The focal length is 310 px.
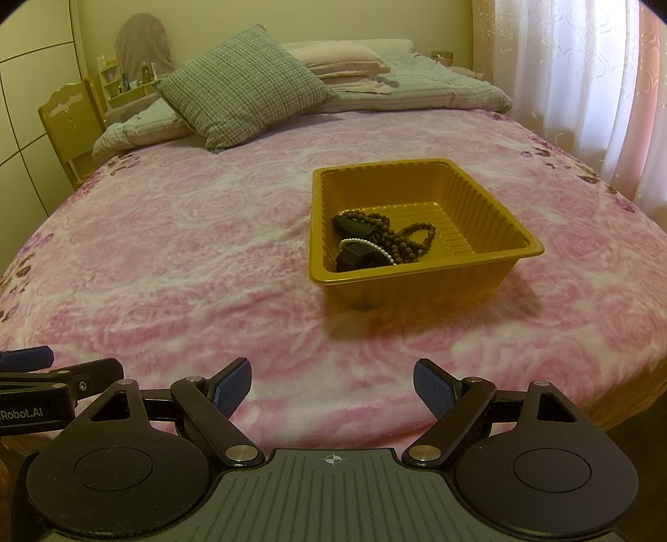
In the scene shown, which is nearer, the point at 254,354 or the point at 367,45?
the point at 254,354

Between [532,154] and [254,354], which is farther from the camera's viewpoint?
[532,154]

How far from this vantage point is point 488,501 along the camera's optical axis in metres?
0.04

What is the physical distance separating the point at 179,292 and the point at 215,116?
0.61 meters

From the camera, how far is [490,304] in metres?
0.28

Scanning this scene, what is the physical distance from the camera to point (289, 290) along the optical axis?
12.69 inches

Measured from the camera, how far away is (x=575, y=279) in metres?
0.29

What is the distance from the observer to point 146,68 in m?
1.49

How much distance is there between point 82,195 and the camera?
672mm

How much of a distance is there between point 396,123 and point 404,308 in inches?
29.35

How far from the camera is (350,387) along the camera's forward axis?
0.23 meters

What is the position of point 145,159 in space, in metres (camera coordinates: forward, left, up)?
(0.798, 0.599, 0.407)

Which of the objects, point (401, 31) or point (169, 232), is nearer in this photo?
point (169, 232)

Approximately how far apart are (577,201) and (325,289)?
1.658ft

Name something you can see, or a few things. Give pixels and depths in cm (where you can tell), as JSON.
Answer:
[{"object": "mustard plastic tray", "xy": [491, 201], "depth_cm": 31.5}, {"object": "dark brown bead strand", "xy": [407, 240]}, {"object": "thin pearl strand", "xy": [380, 250]}, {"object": "pink rose-patterned blanket", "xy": [187, 249], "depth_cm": 41.3}, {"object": "checked cushion", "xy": [245, 87], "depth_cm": 70.4}]

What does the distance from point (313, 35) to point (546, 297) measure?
2.21 m

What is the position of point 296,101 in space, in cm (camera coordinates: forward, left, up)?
(77.0, 10.7, 52.9)

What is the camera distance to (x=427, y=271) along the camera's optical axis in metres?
0.24
